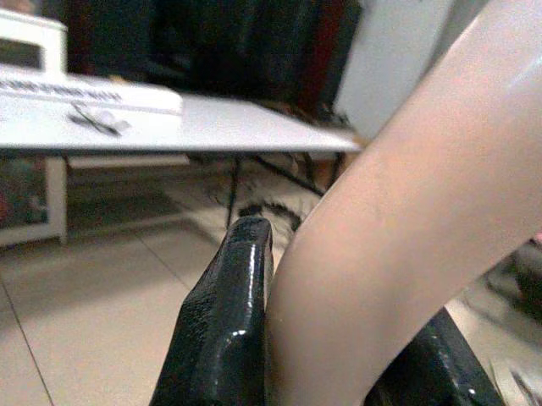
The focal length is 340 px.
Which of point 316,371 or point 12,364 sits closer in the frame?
point 316,371

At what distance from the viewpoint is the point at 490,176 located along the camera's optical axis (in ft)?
0.18

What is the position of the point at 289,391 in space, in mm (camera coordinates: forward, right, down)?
(63, 3, 35)

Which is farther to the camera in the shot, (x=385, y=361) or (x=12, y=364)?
(x=12, y=364)

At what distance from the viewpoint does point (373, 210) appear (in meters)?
0.06

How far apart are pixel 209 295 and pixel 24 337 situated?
3.676ft

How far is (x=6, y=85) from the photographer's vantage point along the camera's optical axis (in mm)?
725

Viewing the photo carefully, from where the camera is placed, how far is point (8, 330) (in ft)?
3.01

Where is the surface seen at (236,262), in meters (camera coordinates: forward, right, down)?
(0.069, -0.007, 0.012)

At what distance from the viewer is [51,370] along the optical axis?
85.1 cm

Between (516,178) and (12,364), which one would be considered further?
(12,364)

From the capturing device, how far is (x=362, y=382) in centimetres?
6.0

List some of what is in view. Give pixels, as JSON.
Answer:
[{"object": "dustpan handle", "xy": [406, 246]}]

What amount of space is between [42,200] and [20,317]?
36.8 centimetres

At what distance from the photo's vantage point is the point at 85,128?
0.66m

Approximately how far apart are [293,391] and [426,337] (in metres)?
0.03

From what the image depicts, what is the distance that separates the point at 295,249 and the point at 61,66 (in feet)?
4.01

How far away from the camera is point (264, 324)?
0.06 meters
